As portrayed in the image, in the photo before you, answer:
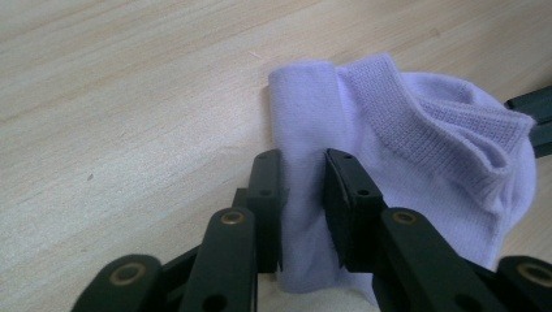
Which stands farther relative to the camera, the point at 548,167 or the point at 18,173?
the point at 548,167

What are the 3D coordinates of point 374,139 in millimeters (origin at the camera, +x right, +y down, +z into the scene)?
(37, -6, 104)

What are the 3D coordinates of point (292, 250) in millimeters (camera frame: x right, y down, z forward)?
(5, 30, 89)

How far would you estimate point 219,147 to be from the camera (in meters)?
0.110

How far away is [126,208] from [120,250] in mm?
14

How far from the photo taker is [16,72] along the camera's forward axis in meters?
0.098

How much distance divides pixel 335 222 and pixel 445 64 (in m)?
0.118

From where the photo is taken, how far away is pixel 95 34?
107 millimetres

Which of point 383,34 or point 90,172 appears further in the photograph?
point 383,34

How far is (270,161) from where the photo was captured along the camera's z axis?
8.8 cm

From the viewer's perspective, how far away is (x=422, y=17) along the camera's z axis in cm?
15.0

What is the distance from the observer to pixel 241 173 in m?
0.110

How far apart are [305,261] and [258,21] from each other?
4.00 inches

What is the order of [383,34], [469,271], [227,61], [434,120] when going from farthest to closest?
1. [383,34]
2. [227,61]
3. [434,120]
4. [469,271]

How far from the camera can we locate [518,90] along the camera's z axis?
0.157 metres

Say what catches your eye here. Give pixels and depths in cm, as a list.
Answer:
- sock (402,130): 9.9 cm

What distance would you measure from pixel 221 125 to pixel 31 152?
0.064 metres

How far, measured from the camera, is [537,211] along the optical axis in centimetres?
14.2
